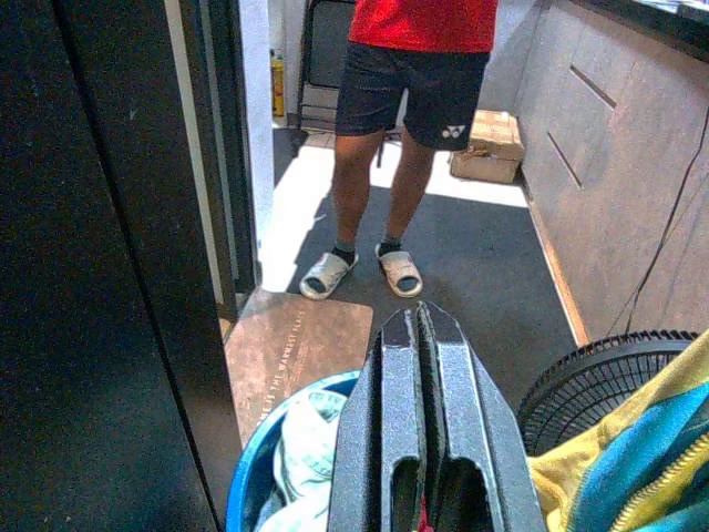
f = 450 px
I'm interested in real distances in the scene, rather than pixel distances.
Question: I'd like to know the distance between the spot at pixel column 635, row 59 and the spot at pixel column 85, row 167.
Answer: 133.5 cm

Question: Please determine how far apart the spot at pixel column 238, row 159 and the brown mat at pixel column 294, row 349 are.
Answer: 48.0 cm

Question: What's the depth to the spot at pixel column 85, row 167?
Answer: 22.1 cm

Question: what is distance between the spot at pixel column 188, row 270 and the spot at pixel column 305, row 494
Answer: 23.7 cm

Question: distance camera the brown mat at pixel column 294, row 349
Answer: 112.5 cm

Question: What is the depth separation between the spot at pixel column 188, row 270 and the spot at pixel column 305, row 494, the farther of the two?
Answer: 6.4 cm

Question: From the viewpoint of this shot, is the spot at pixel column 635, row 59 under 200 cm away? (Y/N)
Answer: Y

